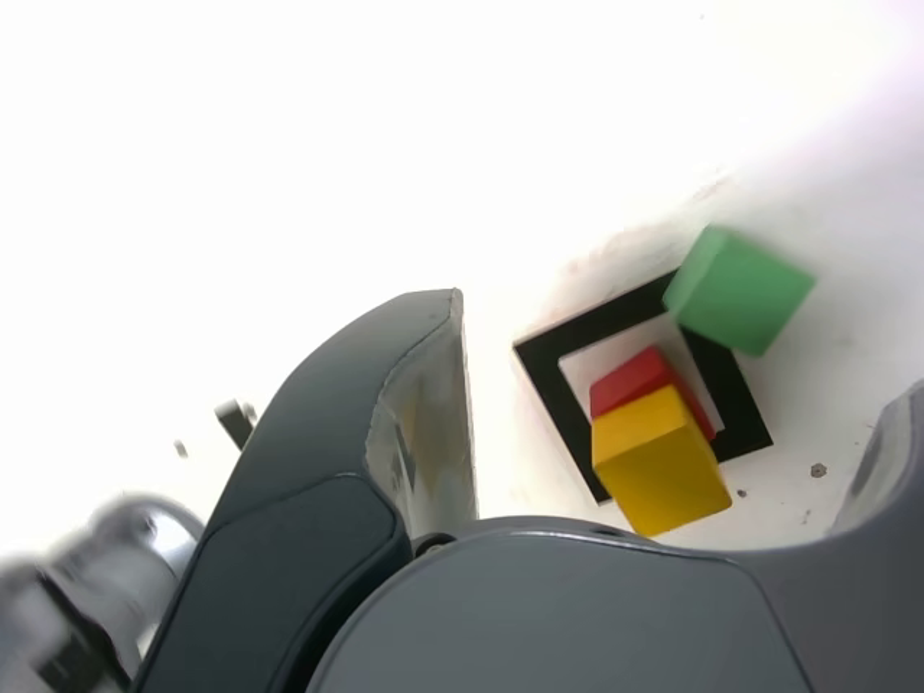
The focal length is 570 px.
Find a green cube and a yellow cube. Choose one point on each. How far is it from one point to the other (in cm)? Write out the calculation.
Green cube: at (737, 295), depth: about 23.1 cm
Yellow cube: at (656, 465), depth: about 23.0 cm
Difference across the image: about 7.7 cm
Depth difference = 23.1 - 23.0 = 0.1 cm
Total distance = sqrt(difference across the image^2 + depth difference^2) = sqrt(7.7^2 + 0.1^2) = 7.7 cm
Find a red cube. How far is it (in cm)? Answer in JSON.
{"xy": [646, 371], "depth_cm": 26.5}
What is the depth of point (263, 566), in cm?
6.5
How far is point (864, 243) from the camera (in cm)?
25.0
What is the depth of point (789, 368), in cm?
27.5
